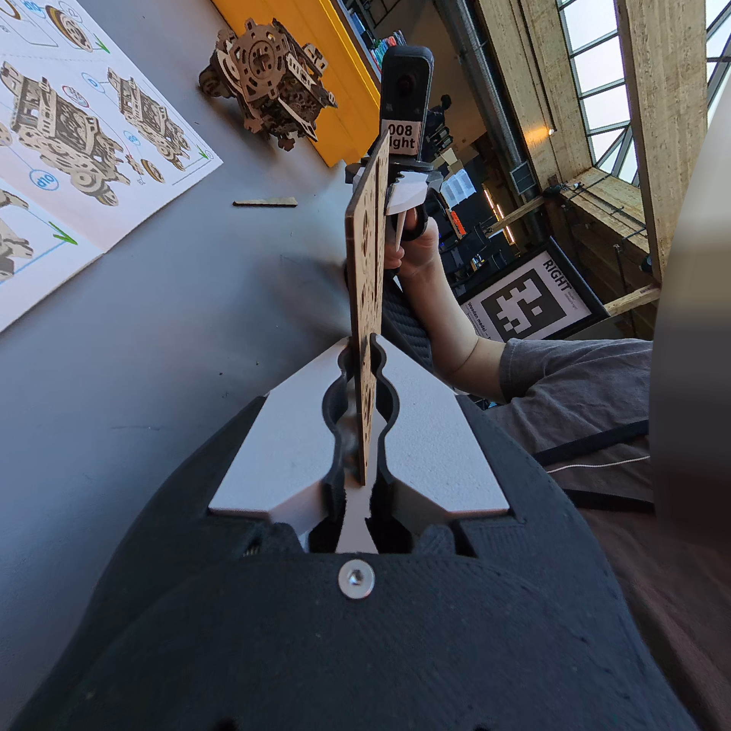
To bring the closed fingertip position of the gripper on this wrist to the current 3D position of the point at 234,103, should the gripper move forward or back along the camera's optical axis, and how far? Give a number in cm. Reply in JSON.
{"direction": "forward", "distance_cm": 14.3}

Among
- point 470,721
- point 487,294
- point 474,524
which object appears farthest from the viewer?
point 487,294

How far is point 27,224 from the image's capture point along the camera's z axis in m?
0.111

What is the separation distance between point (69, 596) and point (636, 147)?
210.68 inches

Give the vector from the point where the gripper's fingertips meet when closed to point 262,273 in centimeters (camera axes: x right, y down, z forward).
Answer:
(-7.4, -5.3, 7.0)

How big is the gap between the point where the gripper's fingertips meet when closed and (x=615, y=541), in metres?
0.277

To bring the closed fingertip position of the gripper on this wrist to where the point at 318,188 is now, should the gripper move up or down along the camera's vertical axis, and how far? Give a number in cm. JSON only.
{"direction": "up", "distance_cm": 21.3}

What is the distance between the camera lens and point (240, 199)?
9.42 inches

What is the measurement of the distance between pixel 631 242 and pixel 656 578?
21.036ft

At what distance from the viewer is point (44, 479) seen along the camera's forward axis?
3.63 inches

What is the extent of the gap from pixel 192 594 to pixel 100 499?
0.260 ft

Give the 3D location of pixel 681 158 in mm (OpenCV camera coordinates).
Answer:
(3542, -2317, 3440)

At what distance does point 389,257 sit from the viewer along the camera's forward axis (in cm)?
31.5

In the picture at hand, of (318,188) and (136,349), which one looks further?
(318,188)

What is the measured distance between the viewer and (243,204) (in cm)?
23.6

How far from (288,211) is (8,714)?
1.054 feet

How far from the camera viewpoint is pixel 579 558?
5.6 cm

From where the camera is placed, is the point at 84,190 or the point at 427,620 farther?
the point at 84,190

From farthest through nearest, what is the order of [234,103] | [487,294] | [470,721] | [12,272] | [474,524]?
[487,294]
[234,103]
[12,272]
[474,524]
[470,721]

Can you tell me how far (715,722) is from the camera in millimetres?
179

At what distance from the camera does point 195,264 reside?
17.4 cm

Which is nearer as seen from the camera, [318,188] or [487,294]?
[318,188]

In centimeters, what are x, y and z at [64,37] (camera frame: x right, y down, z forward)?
(-16.0, -17.4, 16.3)

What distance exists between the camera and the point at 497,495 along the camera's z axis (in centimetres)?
6.7

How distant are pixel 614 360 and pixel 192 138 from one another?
480 millimetres

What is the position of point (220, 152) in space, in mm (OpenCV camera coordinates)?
(-115, -169, 242)

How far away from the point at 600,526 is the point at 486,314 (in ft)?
2.195
